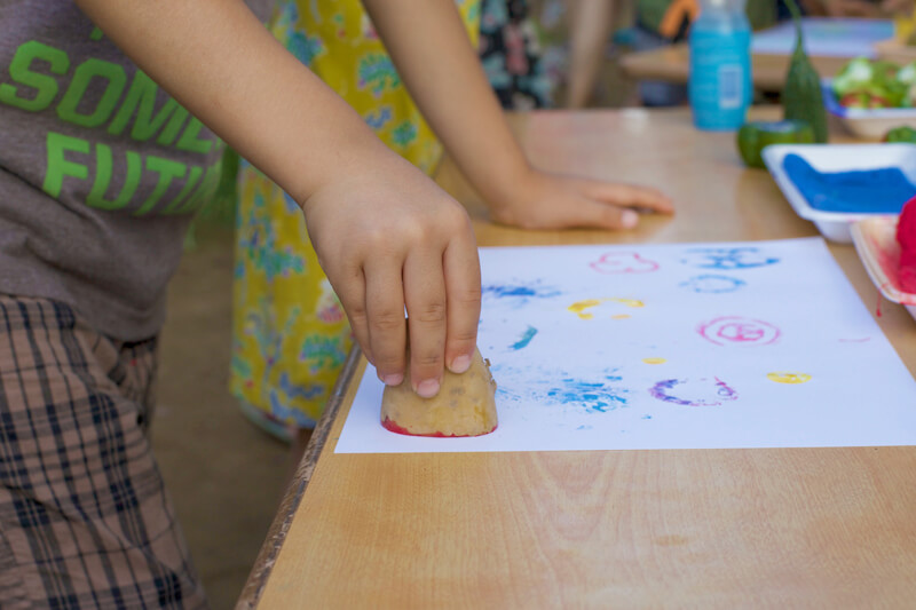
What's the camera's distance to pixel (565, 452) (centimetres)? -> 65.3 cm.
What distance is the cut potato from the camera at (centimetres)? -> 67.0 cm.
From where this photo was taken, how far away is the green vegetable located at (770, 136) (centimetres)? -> 110.7 cm.
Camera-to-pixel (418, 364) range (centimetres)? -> 65.2 cm.
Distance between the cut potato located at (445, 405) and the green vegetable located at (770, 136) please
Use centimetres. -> 53.2 cm.
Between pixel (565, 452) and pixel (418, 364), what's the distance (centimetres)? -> 7.8 cm.
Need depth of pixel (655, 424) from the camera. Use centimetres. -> 67.4 cm.
